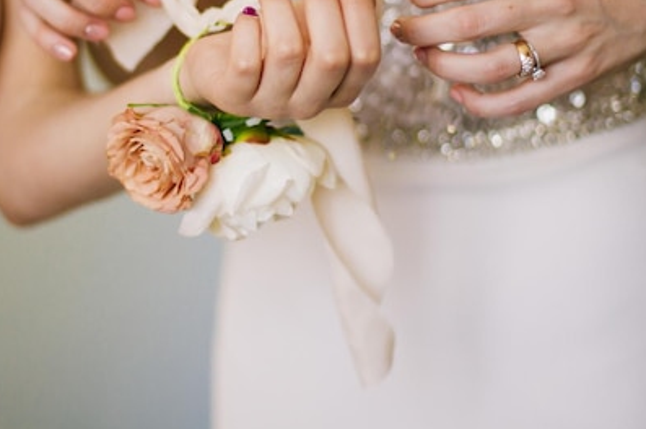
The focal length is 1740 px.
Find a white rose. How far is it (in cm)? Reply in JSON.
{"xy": [257, 186], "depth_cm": 91.9}
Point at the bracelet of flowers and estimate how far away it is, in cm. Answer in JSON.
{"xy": [213, 164], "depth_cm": 93.2}
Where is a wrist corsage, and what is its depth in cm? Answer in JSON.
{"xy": [254, 169], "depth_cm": 91.6}
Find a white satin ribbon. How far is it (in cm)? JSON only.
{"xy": [329, 205], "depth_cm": 99.6}
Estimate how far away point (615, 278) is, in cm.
112.4
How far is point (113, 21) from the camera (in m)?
1.11
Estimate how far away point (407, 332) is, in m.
1.15
